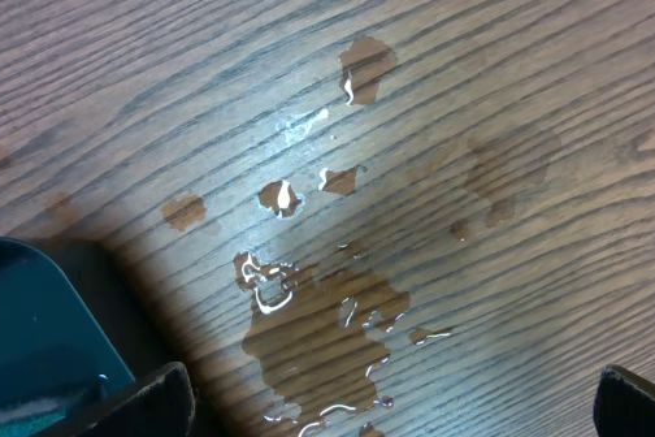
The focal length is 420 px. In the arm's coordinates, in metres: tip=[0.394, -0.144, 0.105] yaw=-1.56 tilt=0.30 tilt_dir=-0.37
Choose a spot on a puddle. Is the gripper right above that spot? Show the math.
Puddle: pixel (371, 59)
Where the gripper would land: (366, 272)
Error right in the image: about 0.003 m
Error up in the image: about 0.097 m
Image right, in the arm's axes = (cos(yaw), sin(yaw)) = (cos(-1.56), sin(-1.56)) = (0.011, -1.000)
Image up, in the arm's axes = (-sin(yaw), cos(yaw)) = (1.000, 0.011)
Move = error right * image right + error up * image up = 0.003 * (0.011, -1.000) + 0.097 * (1.000, 0.011) = (0.097, -0.002) m
Goal = tip + move = (0.394, -0.144) + (0.097, -0.002) = (0.491, -0.146) m
Distance to move = sqrt(0.097^2 + (-0.002)^2) = 0.097 m
Lined up (within 0.02 m)? 0.097 >= 0.02, so no
